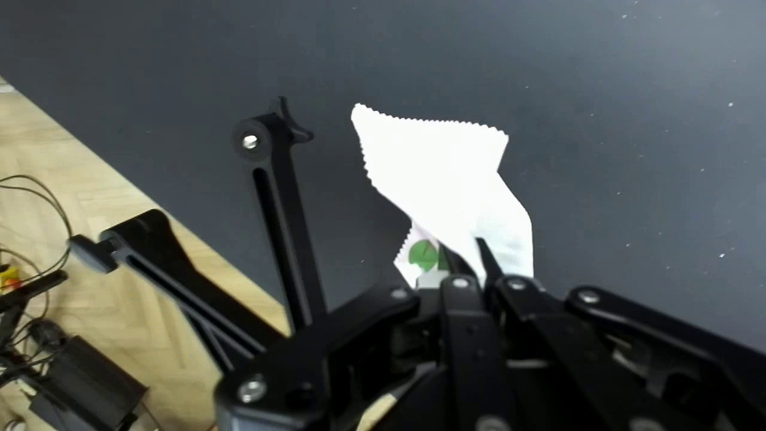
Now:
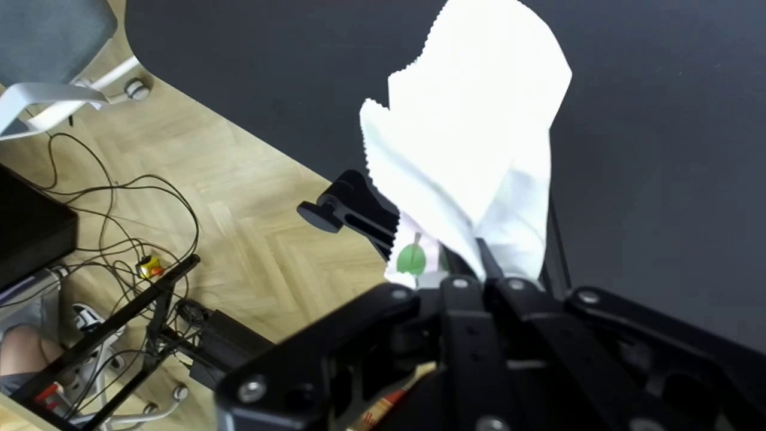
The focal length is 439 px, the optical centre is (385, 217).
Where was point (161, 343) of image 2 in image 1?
[1, 367]
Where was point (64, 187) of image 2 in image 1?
out of view
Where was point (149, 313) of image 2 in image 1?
out of view
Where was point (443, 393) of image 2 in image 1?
on the gripper
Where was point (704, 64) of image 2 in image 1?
[513, 167]
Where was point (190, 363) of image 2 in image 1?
[33, 393]
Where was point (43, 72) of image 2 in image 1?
out of view
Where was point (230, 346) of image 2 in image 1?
[83, 379]
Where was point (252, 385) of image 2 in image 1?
on the gripper
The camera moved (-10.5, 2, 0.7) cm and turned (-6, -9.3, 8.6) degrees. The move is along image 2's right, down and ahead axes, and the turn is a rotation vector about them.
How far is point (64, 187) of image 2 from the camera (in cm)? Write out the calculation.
Same point in image 1: out of view, so can't triangulate
Depth ~ 193.3 cm
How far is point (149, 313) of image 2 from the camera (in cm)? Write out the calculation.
Same point in image 1: out of view, so can't triangulate
Depth ~ 205.2 cm
